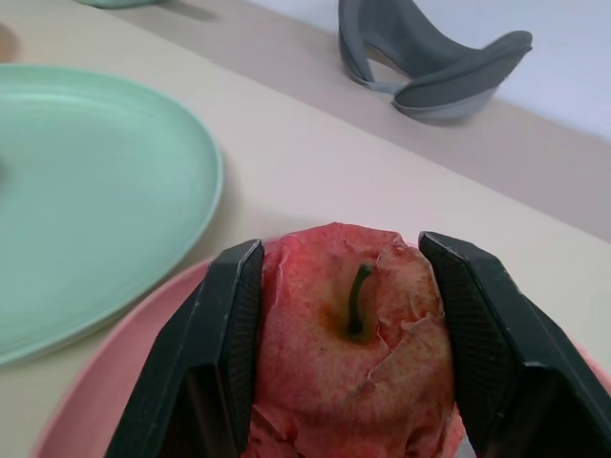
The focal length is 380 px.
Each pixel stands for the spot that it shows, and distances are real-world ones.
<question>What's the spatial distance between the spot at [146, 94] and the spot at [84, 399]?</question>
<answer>approx. 7.4in</answer>
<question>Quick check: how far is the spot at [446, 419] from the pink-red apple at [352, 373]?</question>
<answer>approx. 0.8in</answer>
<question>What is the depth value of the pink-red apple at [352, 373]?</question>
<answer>approx. 2.8in</answer>
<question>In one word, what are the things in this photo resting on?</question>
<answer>Table</answer>
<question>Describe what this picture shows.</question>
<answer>A black two-fingered gripper holds a wrinkled red apple with a dark stem over a pink plate, with a mint green plate and a curved grey object nearby.</answer>
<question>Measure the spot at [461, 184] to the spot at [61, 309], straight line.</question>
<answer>approx. 9.7in</answer>
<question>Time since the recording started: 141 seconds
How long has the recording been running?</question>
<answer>141 seconds</answer>
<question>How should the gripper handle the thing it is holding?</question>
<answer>Grip gently, without squeezing hard</answer>
